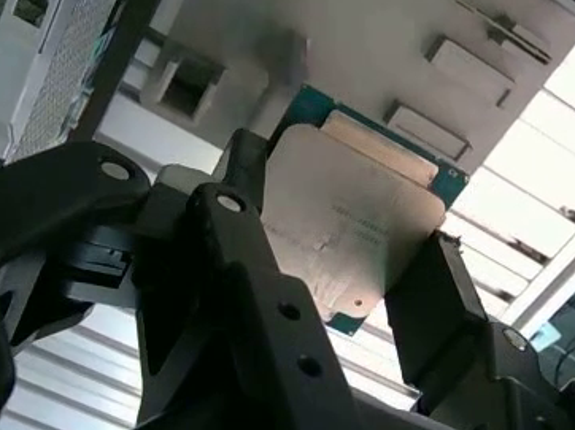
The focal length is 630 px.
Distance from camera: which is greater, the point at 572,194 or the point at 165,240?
Of the pair the point at 572,194 and the point at 165,240, the one farther out is the point at 572,194.
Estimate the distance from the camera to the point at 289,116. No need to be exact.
The camera's distance to the point at 289,116 comes out to 5 in.
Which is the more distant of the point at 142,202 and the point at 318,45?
In terms of distance to the camera, between the point at 142,202 and the point at 318,45 the larger belongs to the point at 318,45.
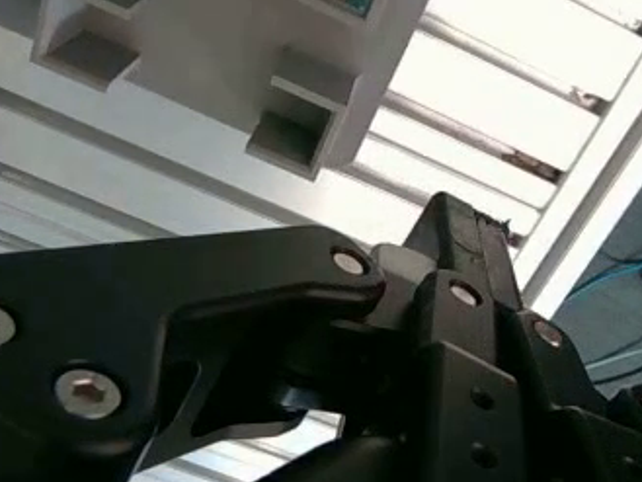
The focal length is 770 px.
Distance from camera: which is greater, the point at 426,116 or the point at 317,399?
Of the pair the point at 426,116 and the point at 317,399, the one farther out is the point at 426,116.
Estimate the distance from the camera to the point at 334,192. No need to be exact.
The camera's distance to the point at 334,192 comes out to 15 in.
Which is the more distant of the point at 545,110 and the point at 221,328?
In terms of distance to the camera, between the point at 545,110 and the point at 221,328 the larger belongs to the point at 545,110.
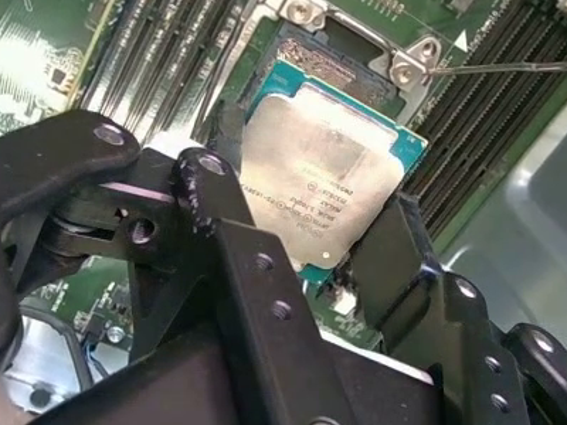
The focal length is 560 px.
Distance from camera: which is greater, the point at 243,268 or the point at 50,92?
Of the pair the point at 243,268 and the point at 50,92, the one farther out is the point at 50,92.
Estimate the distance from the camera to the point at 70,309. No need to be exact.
The camera's distance to the point at 70,309 comes out to 10 in.
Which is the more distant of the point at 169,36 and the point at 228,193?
In terms of distance to the camera, between the point at 169,36 and the point at 228,193 the larger belongs to the point at 169,36.
